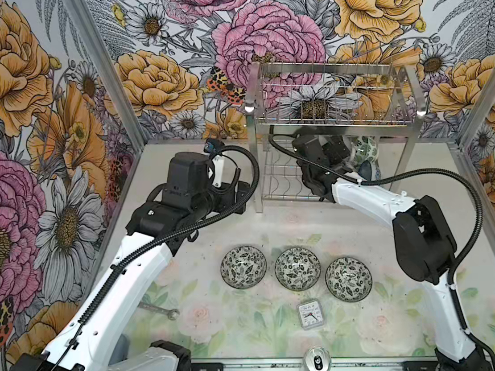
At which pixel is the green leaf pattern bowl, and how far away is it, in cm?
(363, 147), 114.1 cm
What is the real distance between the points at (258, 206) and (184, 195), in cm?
48.1
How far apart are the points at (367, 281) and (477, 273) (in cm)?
32.3
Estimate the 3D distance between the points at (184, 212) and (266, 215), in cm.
52.0
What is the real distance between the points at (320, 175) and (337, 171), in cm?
4.0
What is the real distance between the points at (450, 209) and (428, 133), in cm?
34.2
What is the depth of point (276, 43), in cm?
98.0
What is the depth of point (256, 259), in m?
0.909
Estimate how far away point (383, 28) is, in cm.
95.3
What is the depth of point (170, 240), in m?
0.502
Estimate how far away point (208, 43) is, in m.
0.975
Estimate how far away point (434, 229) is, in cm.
59.1
